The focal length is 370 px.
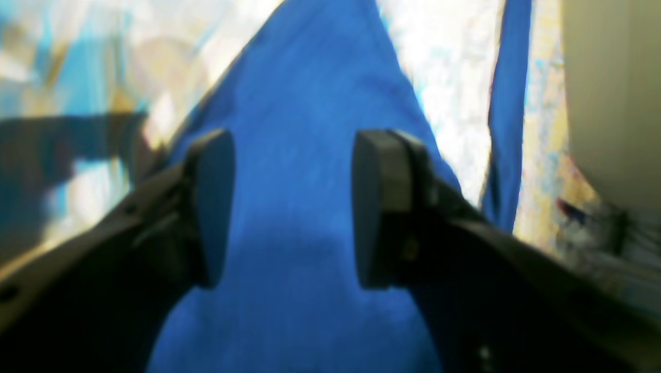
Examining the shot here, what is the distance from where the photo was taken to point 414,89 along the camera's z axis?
341 mm

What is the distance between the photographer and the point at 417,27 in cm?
33.0

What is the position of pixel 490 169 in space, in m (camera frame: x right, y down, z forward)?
(0.211, -0.024, 0.508)

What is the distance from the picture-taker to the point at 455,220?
0.081 m

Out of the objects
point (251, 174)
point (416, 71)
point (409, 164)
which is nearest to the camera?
point (409, 164)

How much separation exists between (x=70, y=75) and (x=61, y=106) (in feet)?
0.043

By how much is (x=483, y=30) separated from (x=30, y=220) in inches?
18.00

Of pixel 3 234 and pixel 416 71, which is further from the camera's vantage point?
pixel 416 71

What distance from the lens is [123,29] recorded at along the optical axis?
15.4cm

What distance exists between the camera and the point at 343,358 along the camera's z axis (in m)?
0.316

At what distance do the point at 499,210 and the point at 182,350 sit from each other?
18.20 inches

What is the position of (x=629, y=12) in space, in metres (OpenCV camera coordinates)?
(0.456, -0.266, 0.585)

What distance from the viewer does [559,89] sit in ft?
2.325

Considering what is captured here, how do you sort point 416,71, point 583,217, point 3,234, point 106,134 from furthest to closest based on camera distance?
point 583,217 → point 416,71 → point 106,134 → point 3,234

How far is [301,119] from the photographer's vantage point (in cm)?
24.2

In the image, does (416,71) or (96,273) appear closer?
(96,273)

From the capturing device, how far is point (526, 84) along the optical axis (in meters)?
0.561

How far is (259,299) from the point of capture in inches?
9.41

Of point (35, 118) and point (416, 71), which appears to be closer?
point (35, 118)

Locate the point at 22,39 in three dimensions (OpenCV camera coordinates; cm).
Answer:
(-11.6, -5.5, 12.9)

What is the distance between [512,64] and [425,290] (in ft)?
1.651

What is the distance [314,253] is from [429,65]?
21.3 centimetres

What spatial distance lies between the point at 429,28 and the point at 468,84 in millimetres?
108
